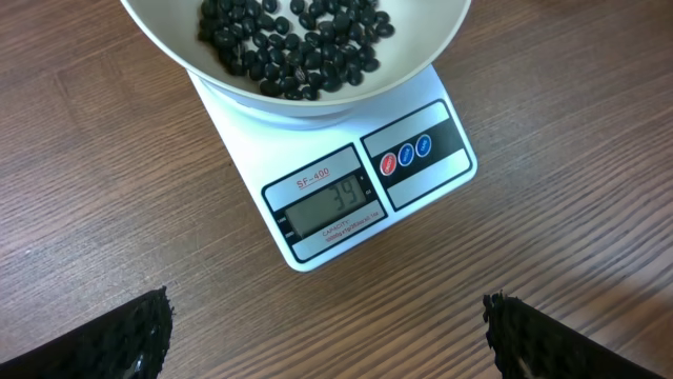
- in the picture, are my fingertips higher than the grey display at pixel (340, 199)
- No.
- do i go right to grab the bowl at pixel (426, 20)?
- Yes.
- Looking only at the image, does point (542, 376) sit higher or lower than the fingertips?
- In the image, point (542, 376) appears lower than the fingertips.
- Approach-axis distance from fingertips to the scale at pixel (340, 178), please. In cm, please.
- 13 centimetres more.
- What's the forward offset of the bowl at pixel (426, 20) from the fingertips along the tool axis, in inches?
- About 5 inches, forward only.
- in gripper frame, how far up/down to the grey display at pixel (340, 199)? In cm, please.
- Move the gripper 3 centimetres down.
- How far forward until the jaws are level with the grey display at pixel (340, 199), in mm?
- Looks like 129 millimetres.
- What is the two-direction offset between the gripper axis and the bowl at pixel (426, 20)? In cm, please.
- Go 5 centimetres right and 7 centimetres up.
